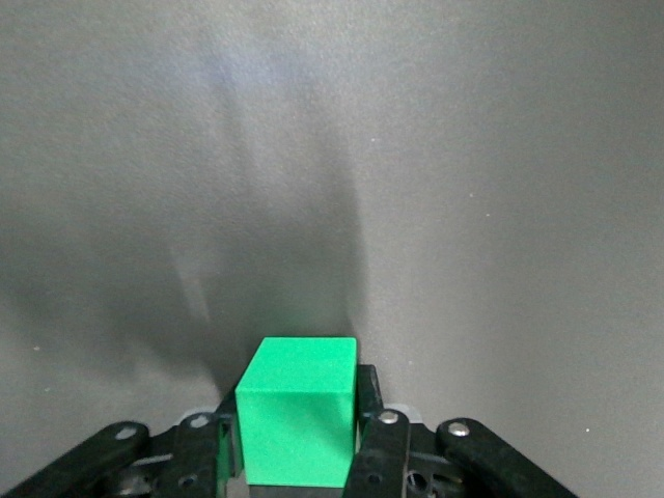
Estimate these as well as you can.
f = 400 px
Looking at this photo, what's the depth of the green cube at pixel (296, 411)?
=> About 12.3 centimeters
distance camera pixel (584, 479)
=> About 21.3 centimeters
hey which is further back, pixel (134, 405) or pixel (289, 400)
=> Pixel (134, 405)
Depth reading at pixel (15, 310)?
=> About 13.4 centimeters
Let me know how far beyond pixel (189, 218) pixel (614, 139) sits along the viewing direction.
=> About 2.7 centimeters
I want to know how far pixel (477, 338) is from the camera.
=> About 17.6 centimeters
Tell me how far it is between the green cube at pixel (296, 411) and pixel (584, 479).
=> About 18.5 centimeters
